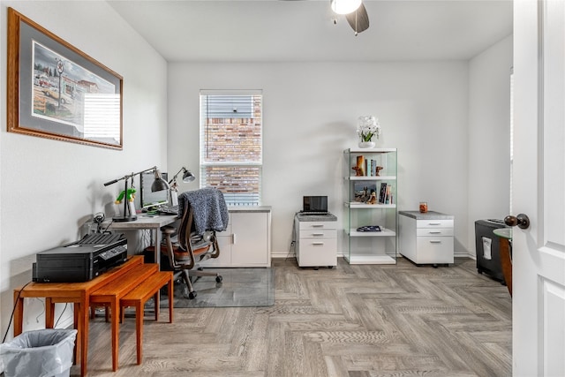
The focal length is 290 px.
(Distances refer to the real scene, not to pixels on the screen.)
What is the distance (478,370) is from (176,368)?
1778mm

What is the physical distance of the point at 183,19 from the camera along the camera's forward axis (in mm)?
3021

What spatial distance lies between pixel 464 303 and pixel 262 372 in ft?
6.52

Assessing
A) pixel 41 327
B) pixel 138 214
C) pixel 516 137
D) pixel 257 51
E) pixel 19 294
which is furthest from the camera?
pixel 257 51

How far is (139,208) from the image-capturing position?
122 inches

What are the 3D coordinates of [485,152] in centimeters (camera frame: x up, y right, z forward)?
(47, 262, 377)

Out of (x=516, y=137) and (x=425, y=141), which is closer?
(x=516, y=137)

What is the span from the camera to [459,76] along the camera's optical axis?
4102mm

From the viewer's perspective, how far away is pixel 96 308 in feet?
8.26

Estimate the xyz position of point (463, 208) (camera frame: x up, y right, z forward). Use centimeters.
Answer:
(-29, 256, 412)

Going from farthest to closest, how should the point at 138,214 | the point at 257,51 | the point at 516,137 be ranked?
the point at 257,51 > the point at 138,214 > the point at 516,137

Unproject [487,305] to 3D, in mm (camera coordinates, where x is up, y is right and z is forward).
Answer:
(-1032, 1804, 2561)

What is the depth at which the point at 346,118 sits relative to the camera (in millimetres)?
4098

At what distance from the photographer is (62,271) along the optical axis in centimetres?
172

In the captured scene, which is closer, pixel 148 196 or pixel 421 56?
pixel 148 196

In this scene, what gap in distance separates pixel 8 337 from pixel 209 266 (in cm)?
205

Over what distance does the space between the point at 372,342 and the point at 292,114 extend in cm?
300

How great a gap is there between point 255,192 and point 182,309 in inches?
76.4

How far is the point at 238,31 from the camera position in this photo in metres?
3.24

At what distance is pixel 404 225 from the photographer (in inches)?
156

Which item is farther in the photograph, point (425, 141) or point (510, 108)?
point (425, 141)

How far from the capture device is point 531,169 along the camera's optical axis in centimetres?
110

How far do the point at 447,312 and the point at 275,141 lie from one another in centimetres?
279
